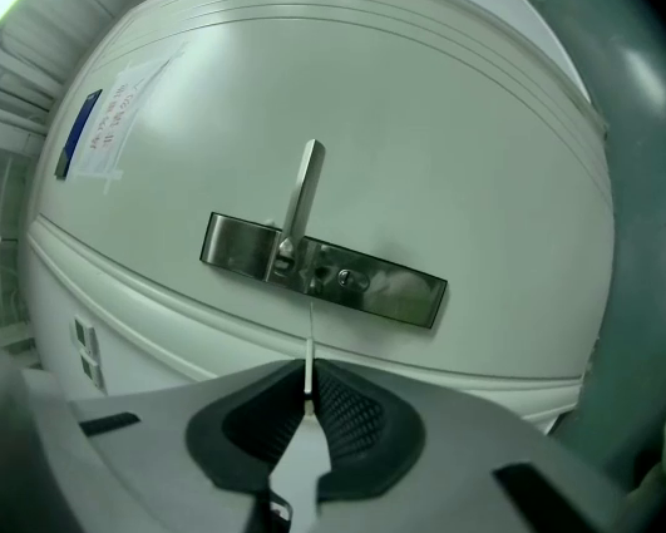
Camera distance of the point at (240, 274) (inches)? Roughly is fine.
9

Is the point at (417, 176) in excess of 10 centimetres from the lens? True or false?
True.

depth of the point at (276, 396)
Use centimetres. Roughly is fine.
7

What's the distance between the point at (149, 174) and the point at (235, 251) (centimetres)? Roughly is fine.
22

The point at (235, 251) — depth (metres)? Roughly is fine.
0.22

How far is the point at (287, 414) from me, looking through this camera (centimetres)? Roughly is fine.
9

